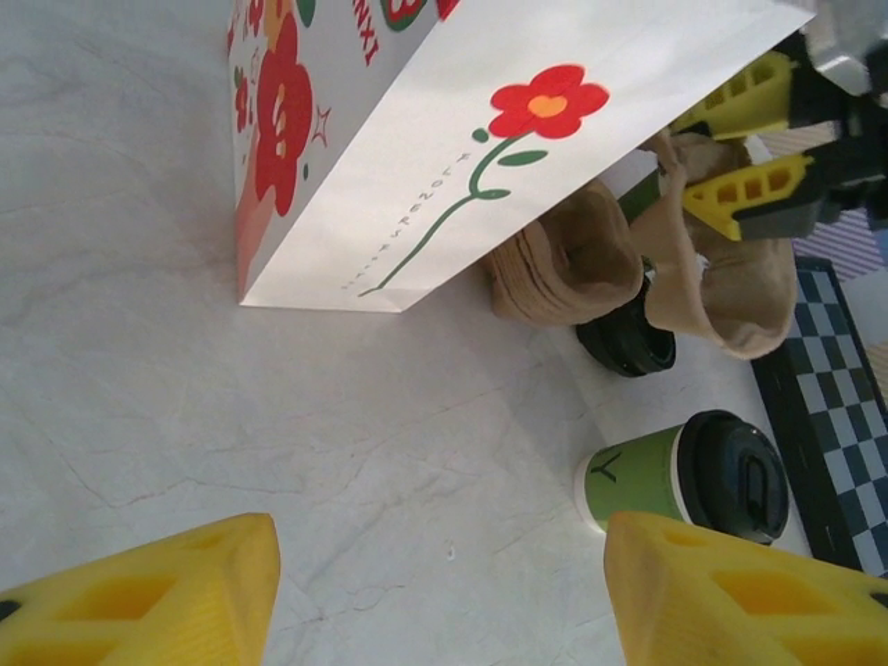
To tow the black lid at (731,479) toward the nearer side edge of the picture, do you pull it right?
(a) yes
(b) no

a

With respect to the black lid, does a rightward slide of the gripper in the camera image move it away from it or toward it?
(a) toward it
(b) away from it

a

